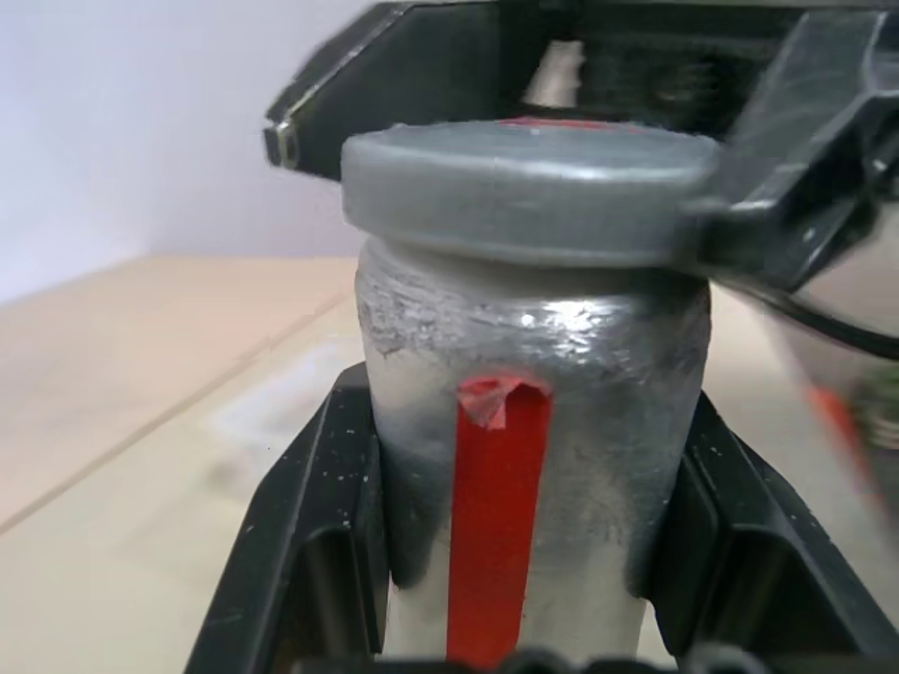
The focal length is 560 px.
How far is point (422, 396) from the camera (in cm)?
6.1
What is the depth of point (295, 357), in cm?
39.7
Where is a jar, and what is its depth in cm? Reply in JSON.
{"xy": [535, 423], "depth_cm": 5.6}
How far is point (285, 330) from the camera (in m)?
0.45
